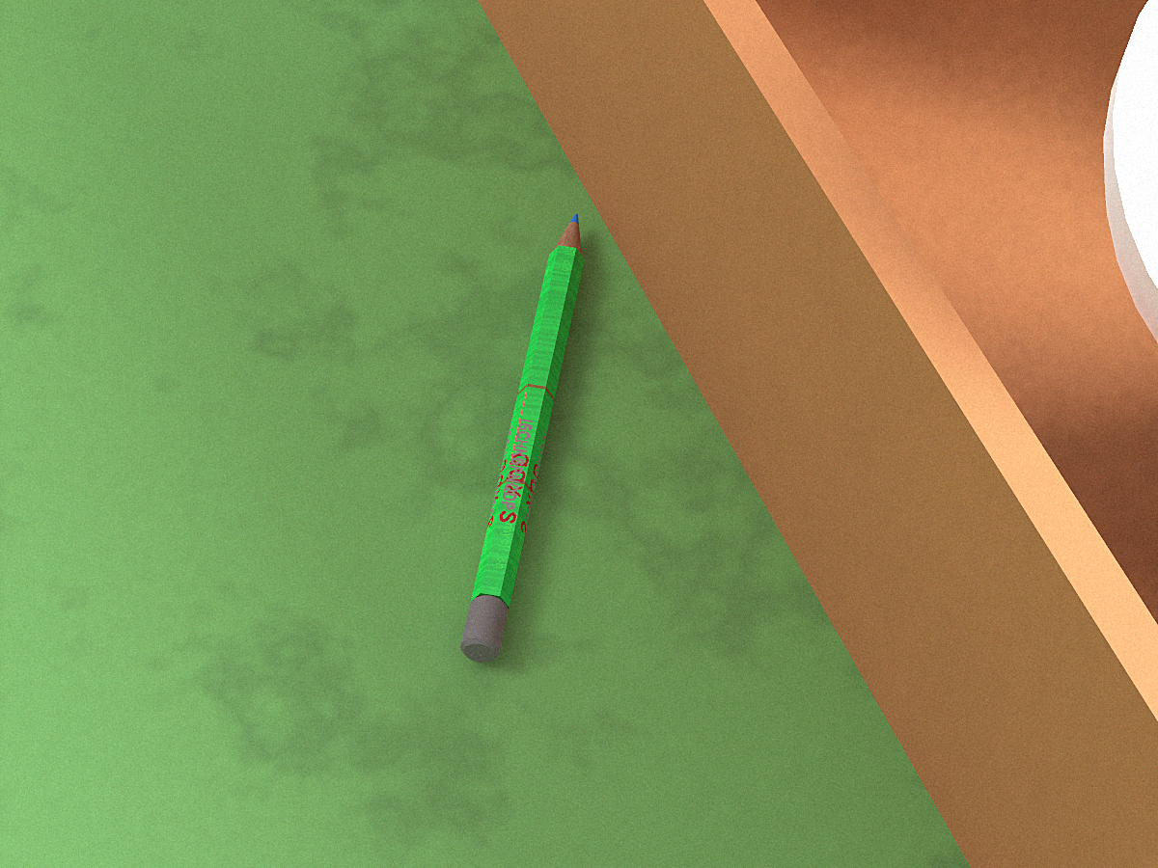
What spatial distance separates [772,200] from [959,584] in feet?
0.341

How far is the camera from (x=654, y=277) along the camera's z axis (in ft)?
2.756

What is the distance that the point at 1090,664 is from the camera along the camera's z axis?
648mm

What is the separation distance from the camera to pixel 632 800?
29.57 inches

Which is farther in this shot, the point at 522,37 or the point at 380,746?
the point at 522,37

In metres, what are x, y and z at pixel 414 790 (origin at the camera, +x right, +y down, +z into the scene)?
(-0.038, 0.083, 0.750)

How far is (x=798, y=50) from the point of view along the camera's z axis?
90.9 centimetres

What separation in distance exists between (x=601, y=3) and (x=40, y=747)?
9.25 inches

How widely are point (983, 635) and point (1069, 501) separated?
0.049 meters

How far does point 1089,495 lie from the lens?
2.661 feet

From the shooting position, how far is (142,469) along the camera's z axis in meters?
0.807

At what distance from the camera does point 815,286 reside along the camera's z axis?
0.733 metres

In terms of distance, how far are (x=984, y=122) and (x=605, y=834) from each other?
25.6 centimetres

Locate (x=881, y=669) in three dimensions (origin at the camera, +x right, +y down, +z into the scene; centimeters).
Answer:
(7.2, 5.6, 76.2)

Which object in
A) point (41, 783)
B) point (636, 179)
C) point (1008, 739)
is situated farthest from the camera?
point (636, 179)

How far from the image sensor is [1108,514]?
807 millimetres

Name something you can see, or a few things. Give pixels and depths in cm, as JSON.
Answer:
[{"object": "pencil", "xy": [523, 450], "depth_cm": 80.5}]

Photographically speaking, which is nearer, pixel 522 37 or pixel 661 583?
pixel 661 583
